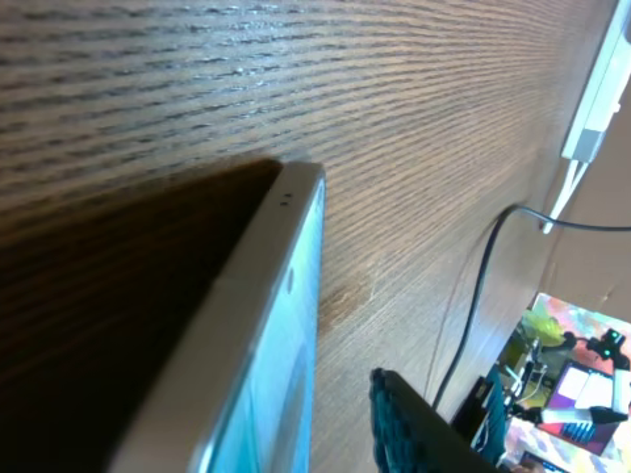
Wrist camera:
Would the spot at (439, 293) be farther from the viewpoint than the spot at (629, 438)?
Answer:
No
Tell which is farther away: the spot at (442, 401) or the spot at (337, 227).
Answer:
spot at (442, 401)
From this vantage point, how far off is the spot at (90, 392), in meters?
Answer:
0.067
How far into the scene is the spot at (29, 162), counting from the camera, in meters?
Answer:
0.049
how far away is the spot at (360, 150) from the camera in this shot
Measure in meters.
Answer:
0.106
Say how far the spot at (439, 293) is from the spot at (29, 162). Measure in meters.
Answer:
0.201
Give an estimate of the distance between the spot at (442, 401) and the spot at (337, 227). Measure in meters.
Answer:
0.312
